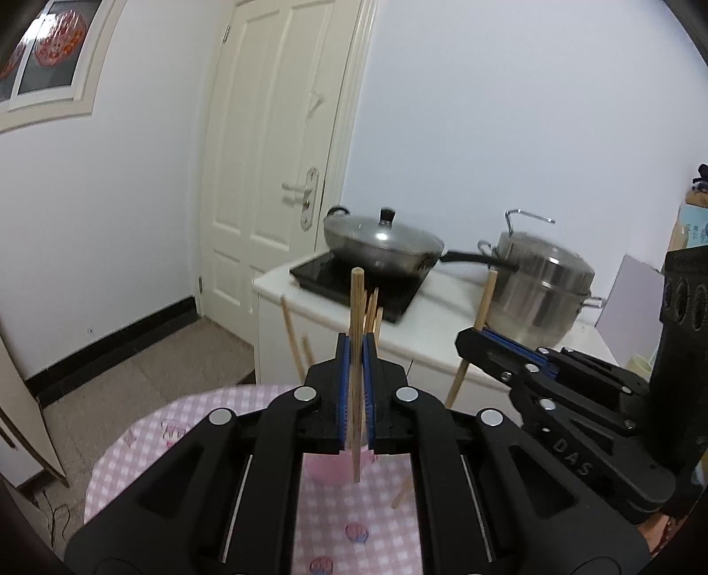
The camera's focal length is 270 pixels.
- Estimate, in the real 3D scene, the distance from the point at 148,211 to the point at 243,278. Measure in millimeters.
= 677
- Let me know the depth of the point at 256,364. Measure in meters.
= 0.705
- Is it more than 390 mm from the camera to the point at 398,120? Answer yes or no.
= Yes.
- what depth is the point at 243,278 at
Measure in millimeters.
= 1355
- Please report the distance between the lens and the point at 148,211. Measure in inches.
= 44.7
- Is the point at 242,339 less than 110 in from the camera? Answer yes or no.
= Yes.
